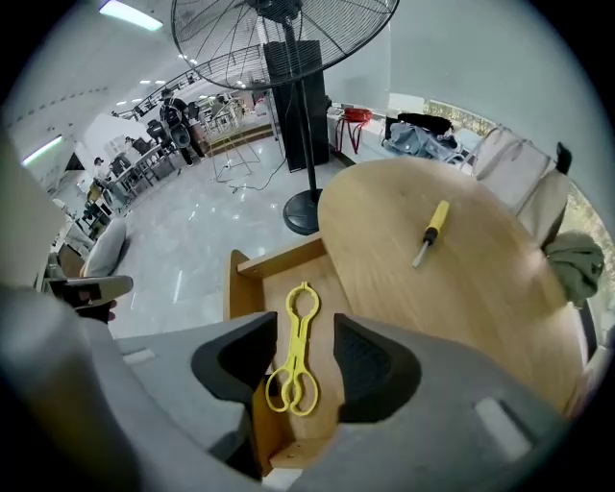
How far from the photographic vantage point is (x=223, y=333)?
0.065m

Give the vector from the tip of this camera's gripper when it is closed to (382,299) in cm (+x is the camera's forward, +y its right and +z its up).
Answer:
(2.9, 9.2, -0.8)

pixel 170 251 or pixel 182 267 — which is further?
pixel 170 251

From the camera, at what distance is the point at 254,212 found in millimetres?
1003

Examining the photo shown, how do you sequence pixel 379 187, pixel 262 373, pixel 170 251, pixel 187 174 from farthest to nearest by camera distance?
pixel 187 174, pixel 170 251, pixel 379 187, pixel 262 373

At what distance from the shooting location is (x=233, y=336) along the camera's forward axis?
6.4 centimetres

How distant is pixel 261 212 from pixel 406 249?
37.28 inches

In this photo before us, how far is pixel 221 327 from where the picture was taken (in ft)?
0.236

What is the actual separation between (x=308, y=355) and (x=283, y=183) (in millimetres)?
1222

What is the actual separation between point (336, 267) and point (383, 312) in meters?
0.072

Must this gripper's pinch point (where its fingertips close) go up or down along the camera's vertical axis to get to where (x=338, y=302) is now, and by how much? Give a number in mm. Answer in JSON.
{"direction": "down", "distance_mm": 57}

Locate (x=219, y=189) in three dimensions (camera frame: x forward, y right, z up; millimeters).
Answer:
(1355, -876, 551)

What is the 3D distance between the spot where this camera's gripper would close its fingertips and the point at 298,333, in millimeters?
163

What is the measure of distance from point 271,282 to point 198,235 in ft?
3.251

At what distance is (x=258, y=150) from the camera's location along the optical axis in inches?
77.96

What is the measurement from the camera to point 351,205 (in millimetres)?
231

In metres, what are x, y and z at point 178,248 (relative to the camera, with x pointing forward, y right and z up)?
(0.918, -0.966, -0.050)

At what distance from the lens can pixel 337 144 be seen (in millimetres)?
1176

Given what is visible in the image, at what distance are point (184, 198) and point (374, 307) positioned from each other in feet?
6.850

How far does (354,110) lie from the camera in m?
0.833

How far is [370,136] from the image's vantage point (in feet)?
2.370

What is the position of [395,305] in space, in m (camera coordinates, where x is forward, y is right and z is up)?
(0.129, 0.097, -0.066)

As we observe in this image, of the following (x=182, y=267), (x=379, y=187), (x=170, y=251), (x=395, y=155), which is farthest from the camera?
(x=170, y=251)

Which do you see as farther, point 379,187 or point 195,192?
point 195,192

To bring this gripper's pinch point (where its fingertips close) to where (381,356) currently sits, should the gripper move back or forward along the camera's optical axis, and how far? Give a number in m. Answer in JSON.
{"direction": "back", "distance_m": 0.055}

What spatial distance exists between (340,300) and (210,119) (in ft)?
14.728

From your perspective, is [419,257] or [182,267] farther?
[182,267]
